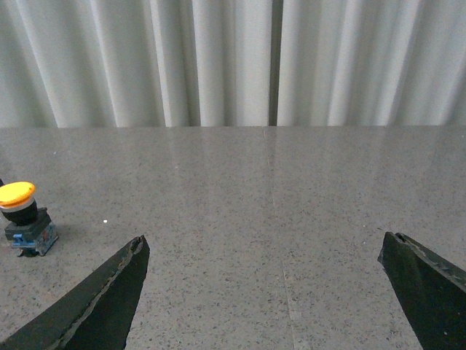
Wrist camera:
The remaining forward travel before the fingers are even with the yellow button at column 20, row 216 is 15.8 centimetres.
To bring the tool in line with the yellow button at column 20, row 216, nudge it left.
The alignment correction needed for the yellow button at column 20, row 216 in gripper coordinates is 22.6 centimetres left and 11.0 centimetres down.
